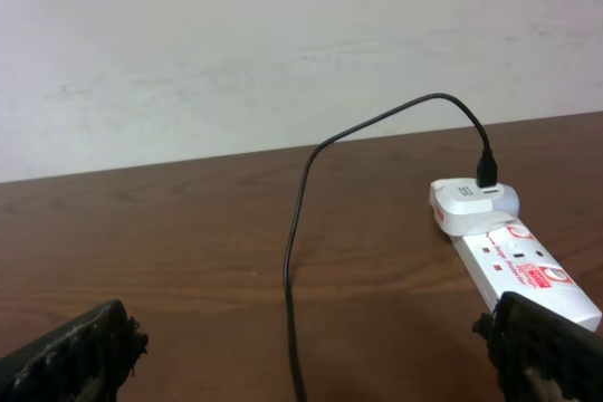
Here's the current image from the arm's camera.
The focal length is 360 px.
> How far do the fingertips need to slide left or right to match up with the small white plug adapter located at <475, 210>? Answer in cm.
Just about 14.9cm to the right.
> How far ahead of the fingertips, along the gripper's axis, is the small white plug adapter located at <475, 210>? Answer in cm.
21.4cm from the fingertips.
